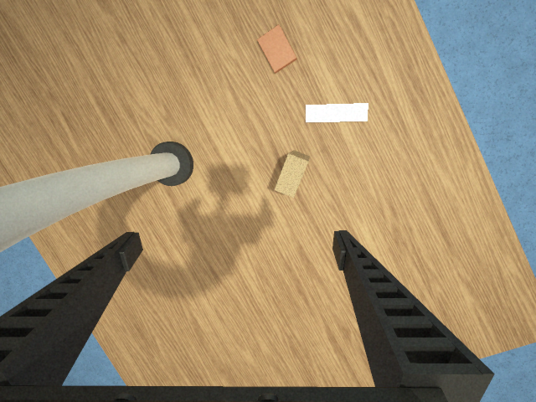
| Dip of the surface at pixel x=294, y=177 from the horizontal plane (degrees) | 0 |
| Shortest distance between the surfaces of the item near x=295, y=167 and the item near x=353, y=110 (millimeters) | 55 |
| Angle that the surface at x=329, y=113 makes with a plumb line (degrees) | 90 |
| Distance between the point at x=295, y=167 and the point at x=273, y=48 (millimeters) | 233 |
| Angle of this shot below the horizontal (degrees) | 75 |
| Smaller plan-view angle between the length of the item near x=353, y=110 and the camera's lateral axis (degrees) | 1 |
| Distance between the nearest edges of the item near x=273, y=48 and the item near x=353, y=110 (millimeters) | 78 |
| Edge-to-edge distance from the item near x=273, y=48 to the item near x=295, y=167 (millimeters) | 144 |
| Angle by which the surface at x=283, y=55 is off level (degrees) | 0 |
